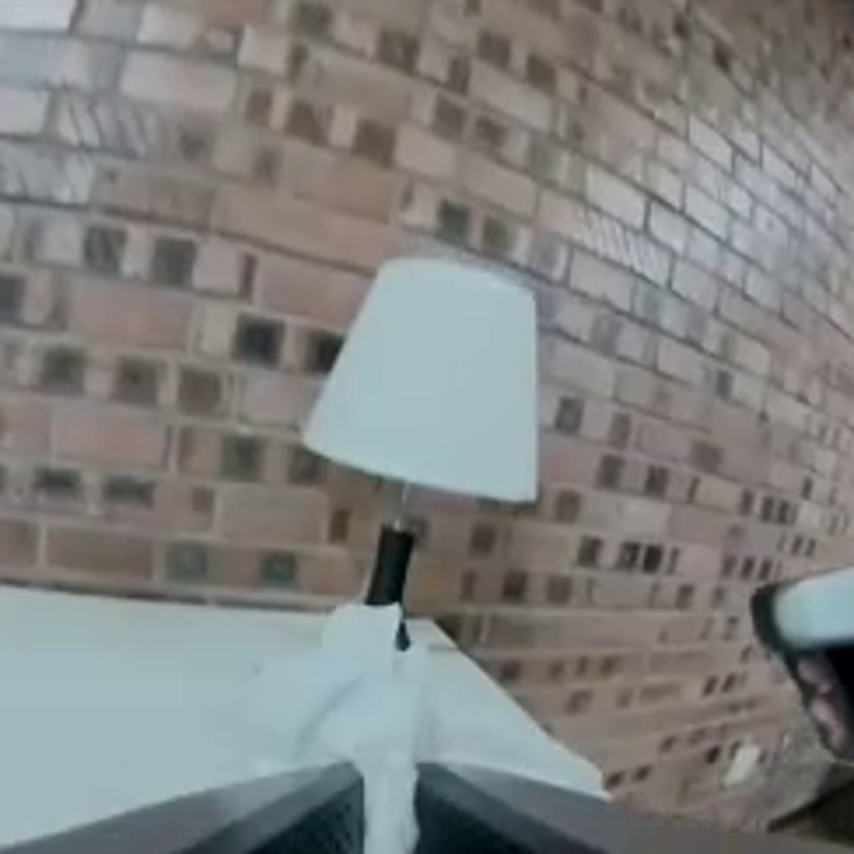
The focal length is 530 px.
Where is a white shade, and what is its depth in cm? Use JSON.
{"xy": [432, 386], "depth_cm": 39.0}
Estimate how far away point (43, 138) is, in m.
0.41
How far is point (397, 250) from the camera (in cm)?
55.3
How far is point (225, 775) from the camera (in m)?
0.32
